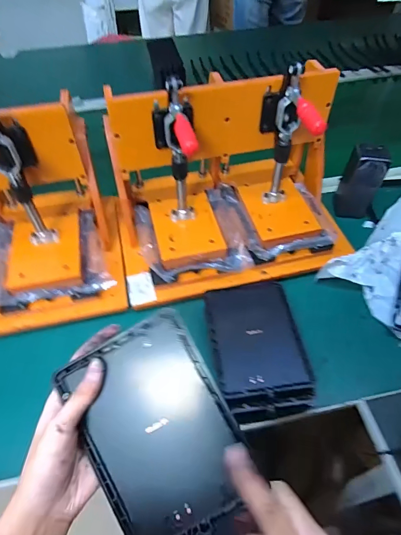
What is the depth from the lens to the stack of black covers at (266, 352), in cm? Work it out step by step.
Opposite edges: (245, 285), (272, 419)
True size across the line of sight ≈ 18.9 cm
Size in pixels = √((272 − 245)² + (419 − 285)²) = 137 px
Focal length ≈ 360 px
Distance = focal length × true size ÷ size in pixels = 360 × 18.9 ÷ 137 = 49.7 cm
